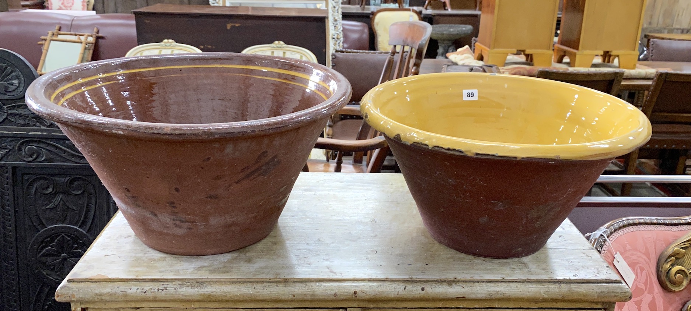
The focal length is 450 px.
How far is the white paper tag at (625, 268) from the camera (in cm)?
89.0
